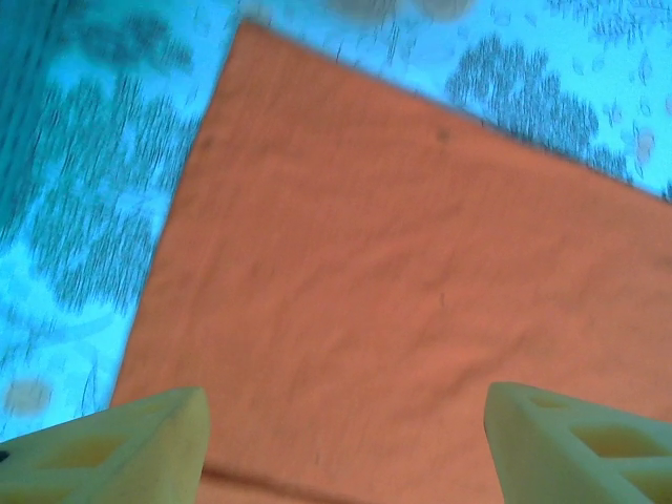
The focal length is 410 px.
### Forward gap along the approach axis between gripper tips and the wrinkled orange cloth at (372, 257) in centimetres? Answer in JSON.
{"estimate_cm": 11.9}

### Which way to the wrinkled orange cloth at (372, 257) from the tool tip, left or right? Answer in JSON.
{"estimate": "right"}

